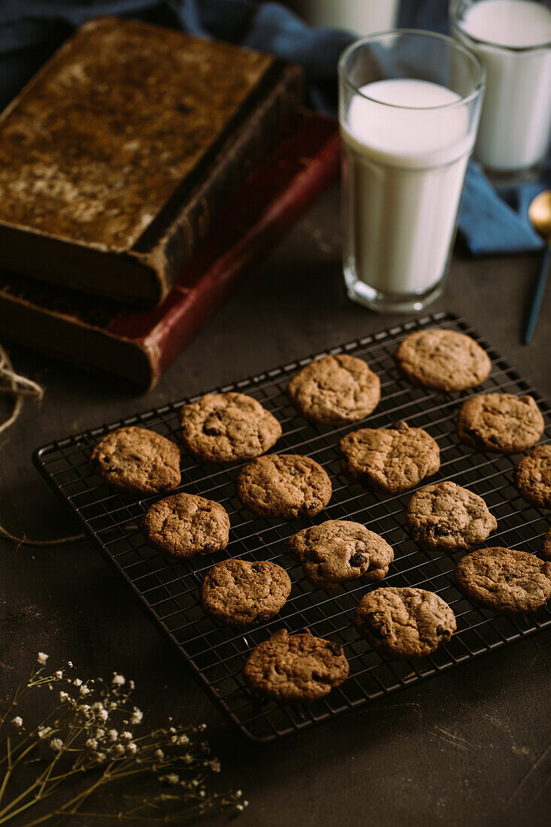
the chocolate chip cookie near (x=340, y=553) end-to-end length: 2 inches.
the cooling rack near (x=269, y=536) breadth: 8 inches.
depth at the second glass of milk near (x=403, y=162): 28 inches.
